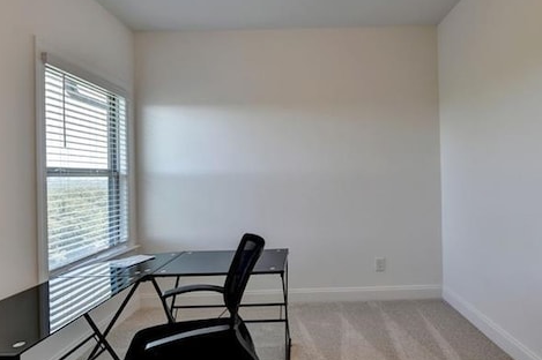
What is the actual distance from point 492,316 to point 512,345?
252 mm

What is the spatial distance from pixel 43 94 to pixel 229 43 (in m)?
1.65

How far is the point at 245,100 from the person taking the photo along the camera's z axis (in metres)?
3.26

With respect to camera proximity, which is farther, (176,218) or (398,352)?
(176,218)

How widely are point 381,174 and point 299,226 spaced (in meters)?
0.94

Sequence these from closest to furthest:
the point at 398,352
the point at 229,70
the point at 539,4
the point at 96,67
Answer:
the point at 539,4
the point at 398,352
the point at 96,67
the point at 229,70

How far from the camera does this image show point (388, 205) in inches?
125

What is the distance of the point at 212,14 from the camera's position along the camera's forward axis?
2952 millimetres

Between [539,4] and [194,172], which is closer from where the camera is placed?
[539,4]

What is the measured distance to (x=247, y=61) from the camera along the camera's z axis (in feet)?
10.7

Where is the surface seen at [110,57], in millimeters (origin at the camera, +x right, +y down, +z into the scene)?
(-1343, -1041, 2987)

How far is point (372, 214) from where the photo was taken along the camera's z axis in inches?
125

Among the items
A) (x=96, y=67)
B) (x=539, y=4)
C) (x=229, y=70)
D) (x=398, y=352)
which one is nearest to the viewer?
(x=539, y=4)

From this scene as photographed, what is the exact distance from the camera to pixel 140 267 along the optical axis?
7.56 ft

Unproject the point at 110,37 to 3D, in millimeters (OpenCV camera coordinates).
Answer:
(-1346, -1210, 2994)

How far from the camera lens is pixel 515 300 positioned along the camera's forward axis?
2046 mm

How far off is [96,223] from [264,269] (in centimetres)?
153

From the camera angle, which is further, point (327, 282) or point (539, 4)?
point (327, 282)

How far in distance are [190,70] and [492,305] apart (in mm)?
3224

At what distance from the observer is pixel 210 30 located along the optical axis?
3.27 m

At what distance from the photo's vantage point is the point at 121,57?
125 inches

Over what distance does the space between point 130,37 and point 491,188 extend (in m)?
3.37

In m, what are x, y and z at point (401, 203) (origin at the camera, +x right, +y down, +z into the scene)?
(1.27, 0.23, 3.16)
